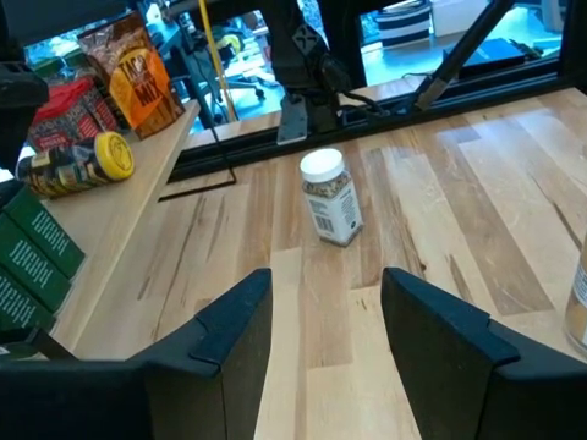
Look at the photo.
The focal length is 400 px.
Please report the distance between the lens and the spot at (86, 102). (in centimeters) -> 45.2 centimeters.
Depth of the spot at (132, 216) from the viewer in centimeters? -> 35.4 centimeters.
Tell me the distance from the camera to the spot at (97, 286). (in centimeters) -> 28.9 centimeters.
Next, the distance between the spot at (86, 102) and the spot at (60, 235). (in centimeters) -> 22.6 centimeters.
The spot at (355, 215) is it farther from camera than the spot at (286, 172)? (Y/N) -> N.
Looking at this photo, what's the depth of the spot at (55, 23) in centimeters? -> 233.2 centimeters.
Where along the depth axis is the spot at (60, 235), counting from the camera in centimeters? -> 29.4 centimeters.
